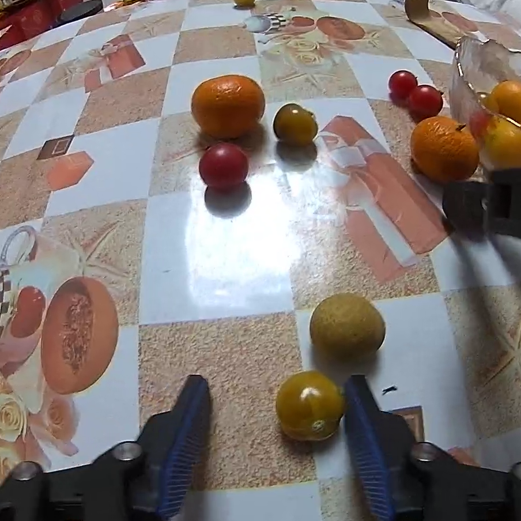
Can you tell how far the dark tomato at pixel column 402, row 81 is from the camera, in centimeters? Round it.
Approximately 19 cm
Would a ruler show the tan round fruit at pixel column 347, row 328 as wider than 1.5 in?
No
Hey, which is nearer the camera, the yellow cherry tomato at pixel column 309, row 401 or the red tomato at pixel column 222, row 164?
The yellow cherry tomato
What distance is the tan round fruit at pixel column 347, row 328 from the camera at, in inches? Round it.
Approximately 5 in
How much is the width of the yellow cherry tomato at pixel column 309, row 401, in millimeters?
Approximately 22 mm
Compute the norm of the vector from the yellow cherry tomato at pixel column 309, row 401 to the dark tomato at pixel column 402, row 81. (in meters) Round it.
Approximately 0.20 m
